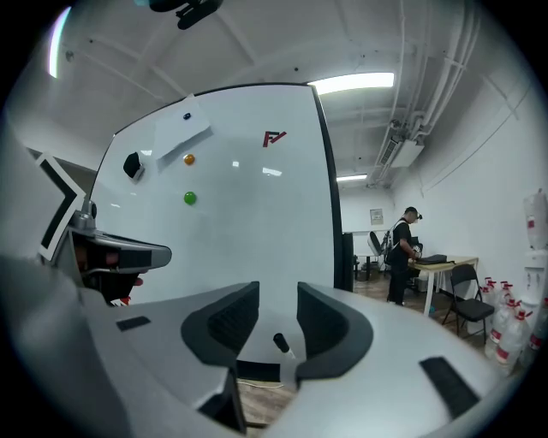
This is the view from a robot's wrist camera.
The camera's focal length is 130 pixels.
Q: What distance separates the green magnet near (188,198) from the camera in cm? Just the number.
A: 27.3
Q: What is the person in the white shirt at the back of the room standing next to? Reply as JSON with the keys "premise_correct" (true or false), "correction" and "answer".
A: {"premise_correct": false, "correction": "The person's shirt is dark, not white.", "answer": "a table"}
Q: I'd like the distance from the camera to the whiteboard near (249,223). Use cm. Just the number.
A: 26.8
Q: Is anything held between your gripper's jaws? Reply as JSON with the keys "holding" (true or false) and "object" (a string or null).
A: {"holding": false, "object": null}
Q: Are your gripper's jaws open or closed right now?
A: Open
